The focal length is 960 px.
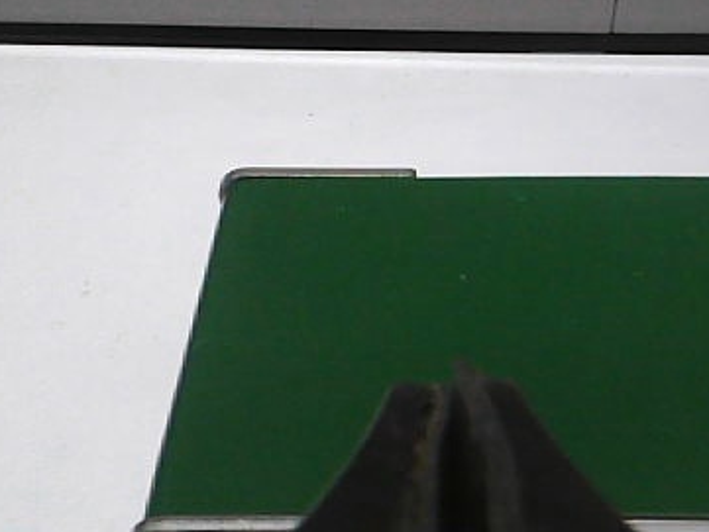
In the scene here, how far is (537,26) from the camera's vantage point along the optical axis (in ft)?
1.837

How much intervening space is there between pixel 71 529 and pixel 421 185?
0.604 feet

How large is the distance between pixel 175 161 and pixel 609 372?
279 mm

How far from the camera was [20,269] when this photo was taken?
0.467 m

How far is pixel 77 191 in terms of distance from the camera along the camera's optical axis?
0.503 m

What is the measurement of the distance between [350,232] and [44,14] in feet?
1.039

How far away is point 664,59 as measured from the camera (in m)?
0.551

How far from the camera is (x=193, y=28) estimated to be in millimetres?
588

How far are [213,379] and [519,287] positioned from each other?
11.3 cm

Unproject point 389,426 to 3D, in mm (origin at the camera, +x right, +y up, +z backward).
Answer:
(4, -17, -102)

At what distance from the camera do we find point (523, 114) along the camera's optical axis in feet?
1.720

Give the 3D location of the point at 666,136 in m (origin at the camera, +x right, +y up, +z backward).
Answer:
(0.168, 0.070, -0.505)

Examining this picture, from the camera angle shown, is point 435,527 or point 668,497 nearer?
point 435,527

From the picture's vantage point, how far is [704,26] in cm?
54.7

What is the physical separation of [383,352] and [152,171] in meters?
0.225

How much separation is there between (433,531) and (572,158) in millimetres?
434

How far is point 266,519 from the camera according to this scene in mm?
294

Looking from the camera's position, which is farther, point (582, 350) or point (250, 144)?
point (250, 144)

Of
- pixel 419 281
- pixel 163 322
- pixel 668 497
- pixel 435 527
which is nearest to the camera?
pixel 435 527

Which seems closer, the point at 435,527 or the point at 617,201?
the point at 435,527

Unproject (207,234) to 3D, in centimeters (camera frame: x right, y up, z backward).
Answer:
(-7.1, 1.5, -47.5)

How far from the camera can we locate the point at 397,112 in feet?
1.746

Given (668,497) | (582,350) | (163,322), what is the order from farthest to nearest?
(163,322) → (582,350) → (668,497)
